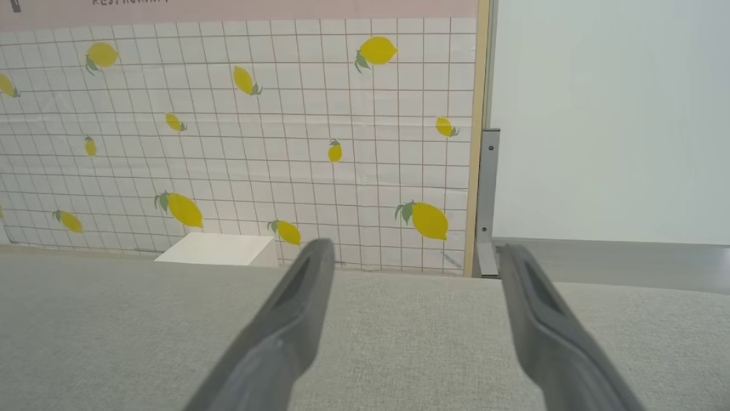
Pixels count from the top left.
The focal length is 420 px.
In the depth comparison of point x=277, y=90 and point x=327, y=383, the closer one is point x=327, y=383.
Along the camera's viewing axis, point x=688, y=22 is seventy-six centimetres out.
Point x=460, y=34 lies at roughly seventy-one centimetres from the camera.
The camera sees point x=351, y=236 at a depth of ninety-two centimetres.
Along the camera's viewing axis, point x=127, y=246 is one hundred seven centimetres out.
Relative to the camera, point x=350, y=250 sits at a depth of ninety-three centimetres.
